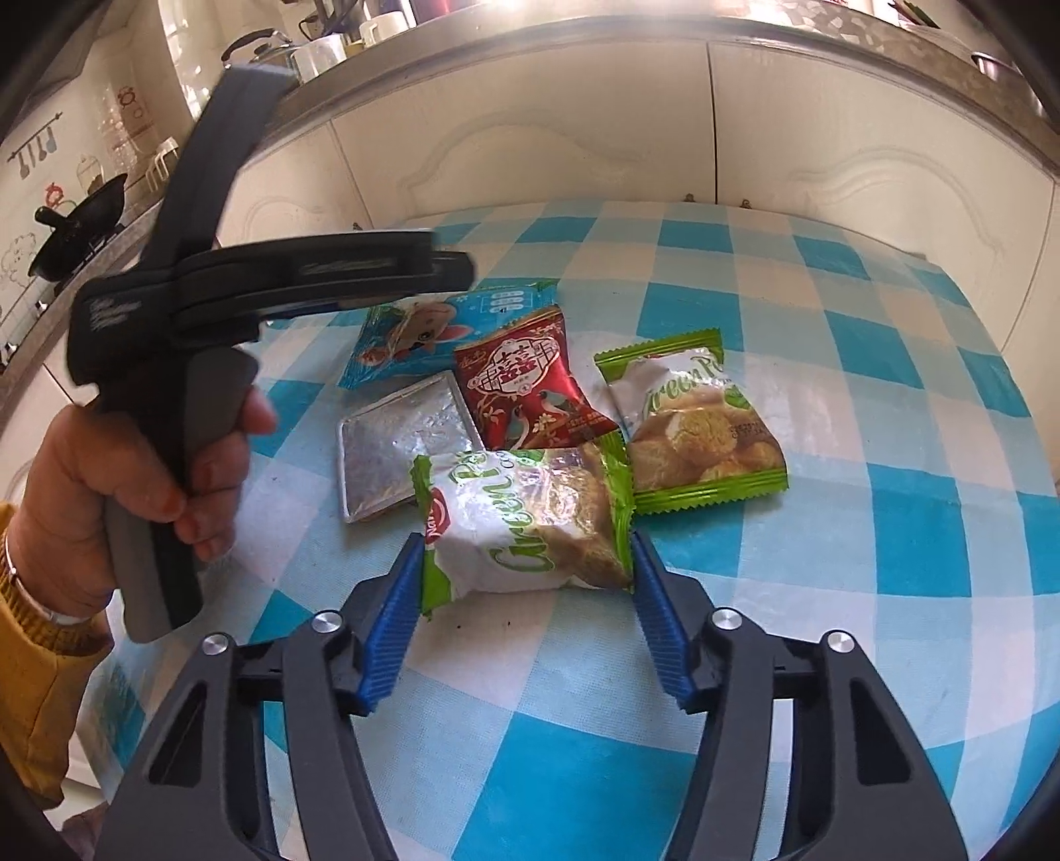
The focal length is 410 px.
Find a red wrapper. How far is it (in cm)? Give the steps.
Position in the image: (524, 399)
Edge pixels: (474, 419), (571, 373)
Size in the image = √((571 - 474)² + (419 - 373)²) = 107 px
Real size ≈ 4.3 cm
Depth = focal length × real size / size in the image = 410 × 4.3 / 107 = 16.5 cm
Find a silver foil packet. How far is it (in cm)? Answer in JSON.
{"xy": [424, 416], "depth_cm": 17.0}
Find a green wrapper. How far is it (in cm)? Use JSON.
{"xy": [701, 446], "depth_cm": 13.0}
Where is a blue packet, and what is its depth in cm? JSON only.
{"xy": [410, 336], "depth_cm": 21.0}
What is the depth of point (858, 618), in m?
0.092
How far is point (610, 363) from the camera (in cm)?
16.8
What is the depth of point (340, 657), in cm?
6.7
